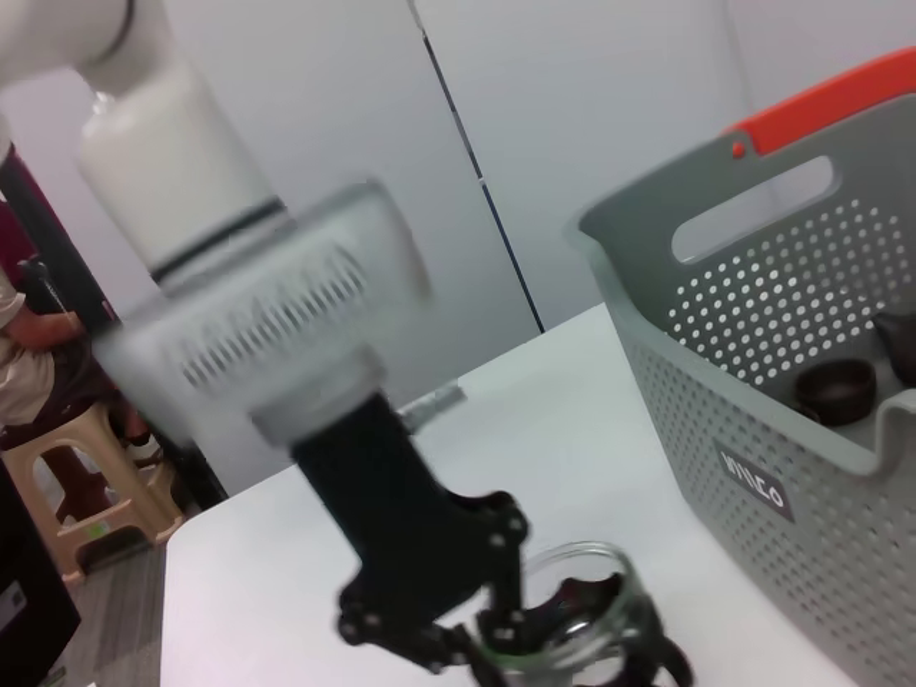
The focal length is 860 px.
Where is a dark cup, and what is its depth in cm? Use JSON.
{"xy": [837, 388], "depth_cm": 55.6}
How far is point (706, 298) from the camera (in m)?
0.535
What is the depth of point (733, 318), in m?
0.544
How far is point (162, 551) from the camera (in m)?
2.439
